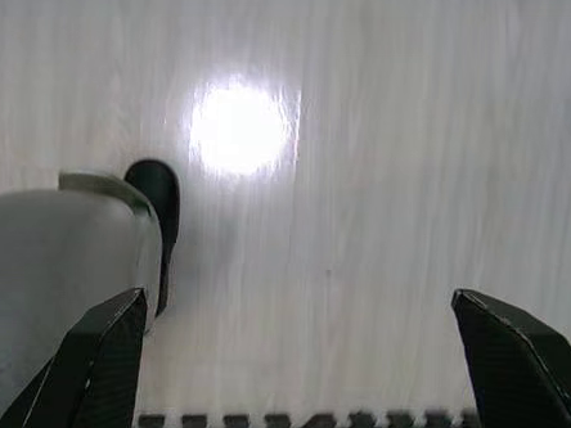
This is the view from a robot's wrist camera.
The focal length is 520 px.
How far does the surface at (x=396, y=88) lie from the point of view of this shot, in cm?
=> 64.4 cm
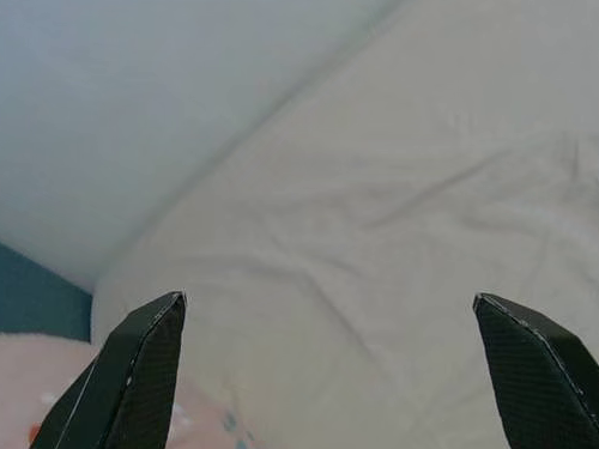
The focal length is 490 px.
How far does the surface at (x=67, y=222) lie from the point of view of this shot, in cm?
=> 87.8 cm
